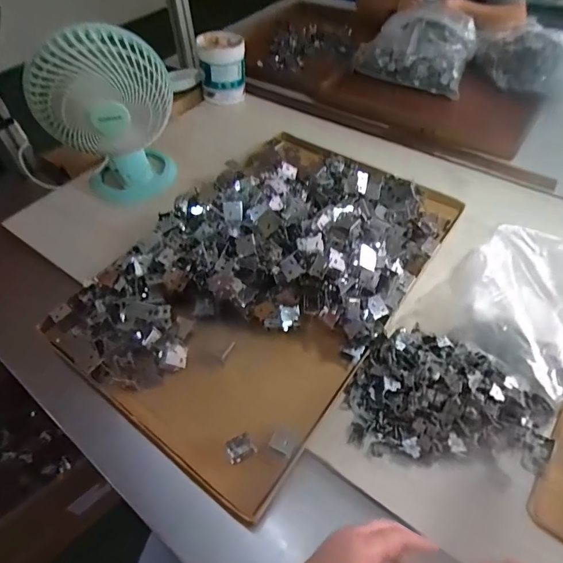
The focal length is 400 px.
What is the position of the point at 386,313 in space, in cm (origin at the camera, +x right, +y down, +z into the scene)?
(15.0, 4.5, 57.0)

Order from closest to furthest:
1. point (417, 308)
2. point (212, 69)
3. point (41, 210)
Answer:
1. point (417, 308)
2. point (41, 210)
3. point (212, 69)

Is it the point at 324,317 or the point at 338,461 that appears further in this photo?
the point at 324,317

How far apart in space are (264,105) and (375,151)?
1.289ft

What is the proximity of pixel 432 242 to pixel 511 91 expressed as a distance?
666mm

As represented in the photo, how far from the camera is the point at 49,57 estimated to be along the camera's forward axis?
0.669 meters

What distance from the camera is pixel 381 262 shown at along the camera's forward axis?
23.16 inches

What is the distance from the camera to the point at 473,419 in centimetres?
50.5

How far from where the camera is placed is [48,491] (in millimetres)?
921

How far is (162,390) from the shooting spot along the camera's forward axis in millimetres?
554

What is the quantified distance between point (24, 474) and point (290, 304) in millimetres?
940

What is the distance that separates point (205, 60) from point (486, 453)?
111.4 centimetres

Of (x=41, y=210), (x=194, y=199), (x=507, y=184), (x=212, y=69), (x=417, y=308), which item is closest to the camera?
(x=417, y=308)

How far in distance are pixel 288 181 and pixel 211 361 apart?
14.36 inches

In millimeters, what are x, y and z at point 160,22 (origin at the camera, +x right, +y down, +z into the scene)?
(-369, -789, 1218)

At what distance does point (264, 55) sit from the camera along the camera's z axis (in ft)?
4.248

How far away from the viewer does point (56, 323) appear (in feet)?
2.048

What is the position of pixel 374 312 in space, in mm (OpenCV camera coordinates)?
(130, 43, 561)

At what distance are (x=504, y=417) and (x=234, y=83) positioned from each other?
1036 mm

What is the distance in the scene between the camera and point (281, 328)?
1.949ft

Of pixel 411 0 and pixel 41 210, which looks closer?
pixel 41 210

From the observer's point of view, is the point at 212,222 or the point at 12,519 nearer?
the point at 212,222

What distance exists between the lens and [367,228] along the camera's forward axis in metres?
0.606
